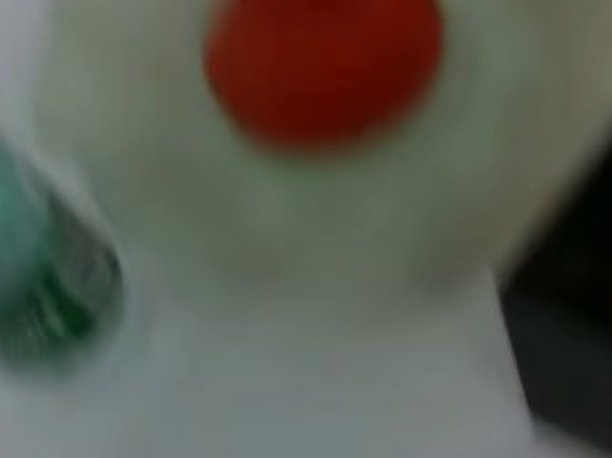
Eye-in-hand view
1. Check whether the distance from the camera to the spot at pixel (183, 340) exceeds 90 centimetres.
no
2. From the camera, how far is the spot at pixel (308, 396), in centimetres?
34.6 centimetres
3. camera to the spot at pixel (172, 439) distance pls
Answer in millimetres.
350 millimetres
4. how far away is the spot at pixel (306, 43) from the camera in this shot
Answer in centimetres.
36.7 centimetres
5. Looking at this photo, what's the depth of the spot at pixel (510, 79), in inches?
15.0 inches
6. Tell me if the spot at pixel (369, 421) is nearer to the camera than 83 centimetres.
yes
